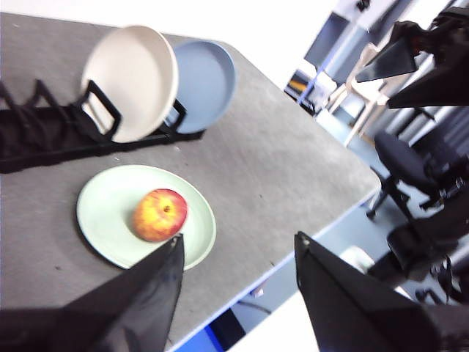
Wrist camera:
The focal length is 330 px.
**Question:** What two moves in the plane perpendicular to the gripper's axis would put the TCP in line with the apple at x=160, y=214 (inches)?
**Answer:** 4.2 to the left; 5.1 down

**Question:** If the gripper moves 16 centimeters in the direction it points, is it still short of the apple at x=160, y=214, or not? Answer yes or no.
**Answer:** Yes

